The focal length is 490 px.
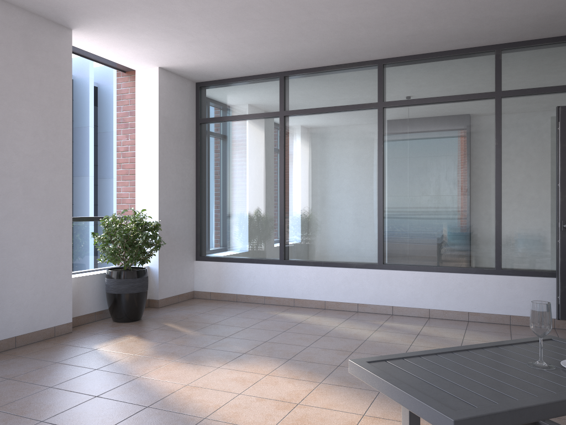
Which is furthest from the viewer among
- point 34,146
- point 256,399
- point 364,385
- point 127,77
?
point 127,77

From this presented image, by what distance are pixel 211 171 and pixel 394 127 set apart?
2.46 metres

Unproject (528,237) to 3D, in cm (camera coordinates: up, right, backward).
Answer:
(-26, 250, -501)

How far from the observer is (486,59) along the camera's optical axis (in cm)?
517

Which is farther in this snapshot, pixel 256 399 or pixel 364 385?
pixel 364 385

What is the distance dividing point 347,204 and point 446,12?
7.63 ft

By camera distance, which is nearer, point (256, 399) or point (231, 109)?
point (256, 399)

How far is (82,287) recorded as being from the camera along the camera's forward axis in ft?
16.4

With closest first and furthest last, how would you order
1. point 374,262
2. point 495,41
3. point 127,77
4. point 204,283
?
point 495,41
point 374,262
point 127,77
point 204,283

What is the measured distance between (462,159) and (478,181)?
0.92 feet

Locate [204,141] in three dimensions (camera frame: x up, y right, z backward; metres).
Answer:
(0.95, -1.05, -6.59)

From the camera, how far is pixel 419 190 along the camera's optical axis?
214 inches

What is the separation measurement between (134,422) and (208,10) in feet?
10.8

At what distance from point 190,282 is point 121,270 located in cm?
146

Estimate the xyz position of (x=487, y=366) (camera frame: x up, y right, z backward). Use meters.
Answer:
(-0.68, 0.91, -2.18)

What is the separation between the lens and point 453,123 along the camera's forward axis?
5.30m

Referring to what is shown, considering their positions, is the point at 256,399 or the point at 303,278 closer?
the point at 256,399

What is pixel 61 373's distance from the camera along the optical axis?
11.5 ft

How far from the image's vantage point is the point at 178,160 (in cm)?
627

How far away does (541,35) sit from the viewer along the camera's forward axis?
4.86 m

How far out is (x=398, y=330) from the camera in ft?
15.7

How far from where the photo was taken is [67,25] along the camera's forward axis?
4584mm

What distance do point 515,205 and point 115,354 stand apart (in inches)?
161
